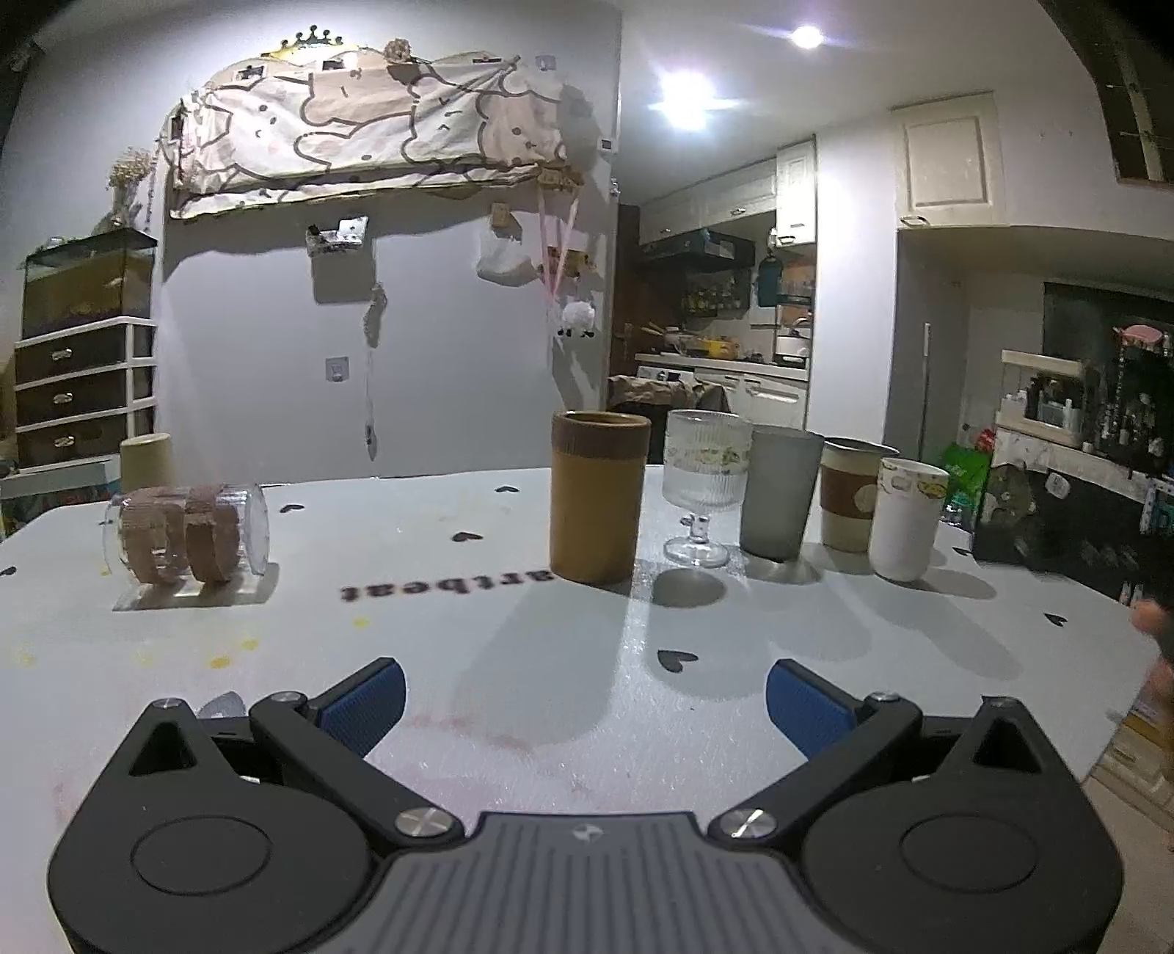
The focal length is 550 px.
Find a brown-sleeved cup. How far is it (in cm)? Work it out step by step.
Pixel: (596, 448)
Opposite edges: (551, 492), (640, 502)
Apparent size = √((640 − 551)² + (502 − 492)²) = 90 px
Physical size ≈ 6.6 cm
Depth = focal length × physical size ÷ apparent size = 550 × 6.6 ÷ 90 = 40.3 cm
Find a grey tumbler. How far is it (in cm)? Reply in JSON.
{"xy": [784, 455], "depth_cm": 44.1}
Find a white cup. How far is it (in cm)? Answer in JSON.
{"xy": [910, 492], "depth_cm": 39.5}
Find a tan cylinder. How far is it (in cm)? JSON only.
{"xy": [148, 465], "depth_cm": 37.9}
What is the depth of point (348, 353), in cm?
112.5
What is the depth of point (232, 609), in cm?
32.3
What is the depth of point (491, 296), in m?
1.195
